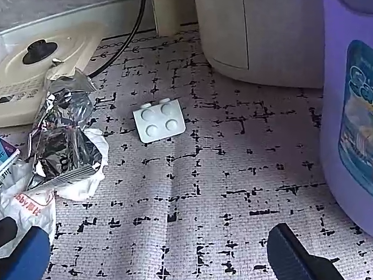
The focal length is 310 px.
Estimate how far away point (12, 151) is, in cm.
27.7
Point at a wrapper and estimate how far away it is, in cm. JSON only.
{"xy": [28, 200], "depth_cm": 24.0}
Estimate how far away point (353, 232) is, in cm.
17.0
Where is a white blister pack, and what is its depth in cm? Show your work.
Location: (159, 121)
Edges: (136, 127), (182, 114)
Span in the image = sqrt((182 - 136)^2 + (127 - 114)^2) = 48 px
Physical span ≈ 4.2 cm
Distance = focal length * physical span / span in the image = 310 * 4.2 / 48 = 27.1 cm
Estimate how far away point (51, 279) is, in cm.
19.8
